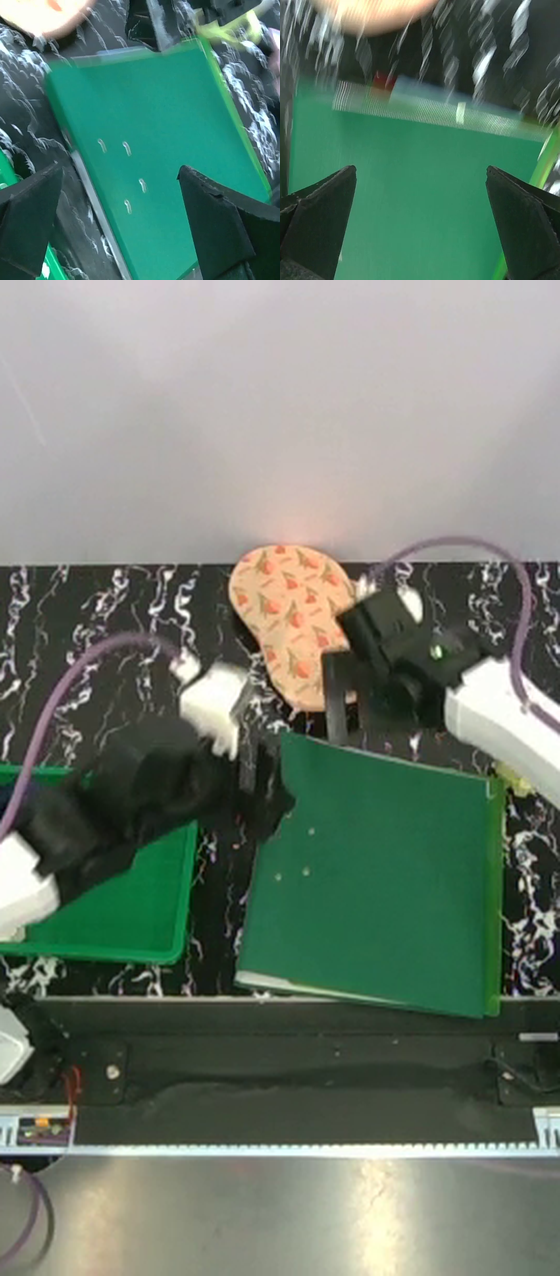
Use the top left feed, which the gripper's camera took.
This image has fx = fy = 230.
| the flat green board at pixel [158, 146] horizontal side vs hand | Right. |
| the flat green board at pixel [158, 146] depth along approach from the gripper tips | 12.8 cm. |
